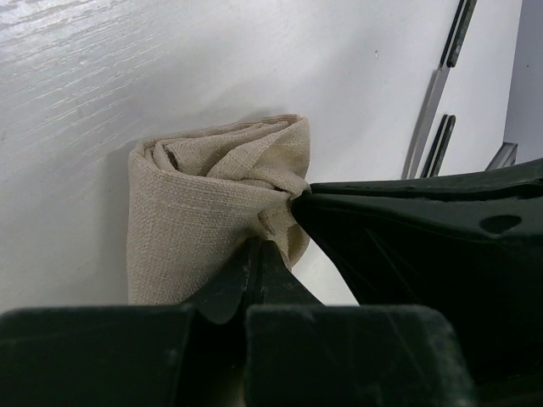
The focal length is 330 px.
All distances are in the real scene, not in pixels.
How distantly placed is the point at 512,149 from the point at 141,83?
1.878 feet

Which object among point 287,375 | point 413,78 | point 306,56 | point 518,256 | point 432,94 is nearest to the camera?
point 287,375

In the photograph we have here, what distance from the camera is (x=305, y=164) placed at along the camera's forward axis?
141 millimetres

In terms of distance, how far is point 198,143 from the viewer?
11.6 cm

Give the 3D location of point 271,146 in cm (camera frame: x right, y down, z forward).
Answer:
(-0.1, -2.3, 12.3)

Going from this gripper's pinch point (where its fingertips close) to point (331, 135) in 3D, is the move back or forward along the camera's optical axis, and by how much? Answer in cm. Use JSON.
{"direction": "forward", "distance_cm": 3.9}

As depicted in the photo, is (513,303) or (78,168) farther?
(78,168)

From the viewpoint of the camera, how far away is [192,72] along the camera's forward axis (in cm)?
12.1

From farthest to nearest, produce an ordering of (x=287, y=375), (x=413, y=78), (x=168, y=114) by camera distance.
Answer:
(x=413, y=78) > (x=168, y=114) > (x=287, y=375)

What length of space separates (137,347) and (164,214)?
0.074 meters

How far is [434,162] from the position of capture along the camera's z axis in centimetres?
28.8

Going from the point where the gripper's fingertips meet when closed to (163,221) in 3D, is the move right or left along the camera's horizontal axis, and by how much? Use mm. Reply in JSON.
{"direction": "left", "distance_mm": 28}

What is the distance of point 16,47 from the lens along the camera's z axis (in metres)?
0.086

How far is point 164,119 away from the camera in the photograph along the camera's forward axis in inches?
4.66

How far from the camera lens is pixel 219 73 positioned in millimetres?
128

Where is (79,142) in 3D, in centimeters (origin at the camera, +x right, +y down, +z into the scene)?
(-6.0, -2.0, 10.2)

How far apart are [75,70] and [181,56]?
3.5cm

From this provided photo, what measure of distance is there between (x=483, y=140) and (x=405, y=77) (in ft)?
0.758

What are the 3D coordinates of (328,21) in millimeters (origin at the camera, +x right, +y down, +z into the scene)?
(27, -92, 162)

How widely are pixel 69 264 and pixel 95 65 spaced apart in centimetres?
6.4

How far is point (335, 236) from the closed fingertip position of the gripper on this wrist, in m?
0.039

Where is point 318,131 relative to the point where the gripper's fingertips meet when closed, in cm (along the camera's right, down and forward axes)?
(3.0, -5.8, 3.0)

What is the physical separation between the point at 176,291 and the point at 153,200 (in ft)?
0.107

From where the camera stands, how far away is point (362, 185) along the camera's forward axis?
0.417 ft

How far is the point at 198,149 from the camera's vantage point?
0.115 metres

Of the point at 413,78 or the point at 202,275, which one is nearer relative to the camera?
the point at 202,275

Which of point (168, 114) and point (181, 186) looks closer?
point (181, 186)
